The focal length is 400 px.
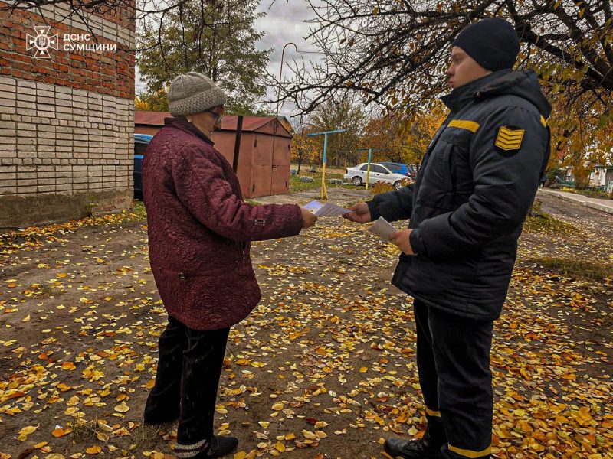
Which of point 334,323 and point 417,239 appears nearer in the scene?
point 417,239

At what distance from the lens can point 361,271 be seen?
22.2 feet

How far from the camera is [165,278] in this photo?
2.05 meters

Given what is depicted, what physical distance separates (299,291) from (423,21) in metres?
3.65

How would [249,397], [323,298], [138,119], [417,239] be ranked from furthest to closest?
[138,119]
[323,298]
[249,397]
[417,239]

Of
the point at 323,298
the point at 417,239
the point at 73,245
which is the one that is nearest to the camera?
the point at 417,239

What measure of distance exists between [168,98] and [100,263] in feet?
15.7

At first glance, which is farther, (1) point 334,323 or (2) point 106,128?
(2) point 106,128

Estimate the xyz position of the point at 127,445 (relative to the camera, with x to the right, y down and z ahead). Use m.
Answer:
(-1.07, 1.29, 2.39)

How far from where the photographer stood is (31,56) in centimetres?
692

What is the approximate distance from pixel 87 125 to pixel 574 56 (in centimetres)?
824

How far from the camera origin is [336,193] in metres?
20.4

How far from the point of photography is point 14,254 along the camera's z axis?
6027 millimetres

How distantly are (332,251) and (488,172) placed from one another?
660cm

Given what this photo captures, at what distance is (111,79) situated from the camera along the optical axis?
852cm

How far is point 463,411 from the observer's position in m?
1.81

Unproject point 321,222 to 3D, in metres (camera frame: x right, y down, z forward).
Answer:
(0.44, -0.21, 11.71)

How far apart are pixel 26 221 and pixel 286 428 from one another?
22.4 feet

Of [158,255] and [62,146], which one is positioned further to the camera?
[62,146]

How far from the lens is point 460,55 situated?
182 cm

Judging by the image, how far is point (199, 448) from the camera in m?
2.14

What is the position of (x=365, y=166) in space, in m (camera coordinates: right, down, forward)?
(3.90, -4.21, 26.67)

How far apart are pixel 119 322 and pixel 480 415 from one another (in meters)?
3.58
